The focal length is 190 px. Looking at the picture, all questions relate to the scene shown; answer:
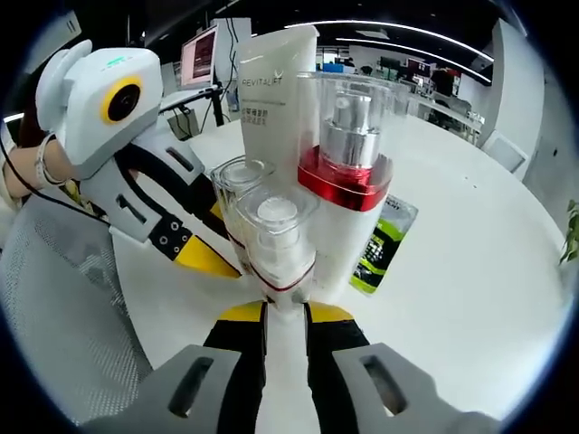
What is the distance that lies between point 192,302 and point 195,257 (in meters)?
0.083

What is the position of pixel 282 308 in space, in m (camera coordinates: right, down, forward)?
(-0.003, 0.063, 0.122)

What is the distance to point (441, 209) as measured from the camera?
23.4cm

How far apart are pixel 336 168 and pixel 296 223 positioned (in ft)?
0.088

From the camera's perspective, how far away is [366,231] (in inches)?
3.36

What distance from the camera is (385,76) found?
11.140 feet

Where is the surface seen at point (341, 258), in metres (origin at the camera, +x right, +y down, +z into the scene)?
(0.029, 0.022, 0.097)

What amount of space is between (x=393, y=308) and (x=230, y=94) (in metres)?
4.069

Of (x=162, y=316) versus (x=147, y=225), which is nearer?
(x=147, y=225)

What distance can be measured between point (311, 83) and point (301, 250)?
72 mm

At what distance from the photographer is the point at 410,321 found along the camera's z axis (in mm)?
132

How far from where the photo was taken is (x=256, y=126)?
0.094 m

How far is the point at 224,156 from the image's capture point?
0.368m

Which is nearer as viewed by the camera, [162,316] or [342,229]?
[342,229]

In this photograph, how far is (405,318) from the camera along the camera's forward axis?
13.4cm

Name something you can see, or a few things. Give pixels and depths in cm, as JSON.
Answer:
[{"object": "tall white tube", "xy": [267, 81], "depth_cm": 7.5}, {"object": "red collar", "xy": [342, 188], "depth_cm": 6.9}, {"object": "dark sachet", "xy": [384, 245], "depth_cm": 19.2}]

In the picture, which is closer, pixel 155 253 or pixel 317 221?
pixel 317 221

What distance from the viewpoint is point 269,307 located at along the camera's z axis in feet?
0.511
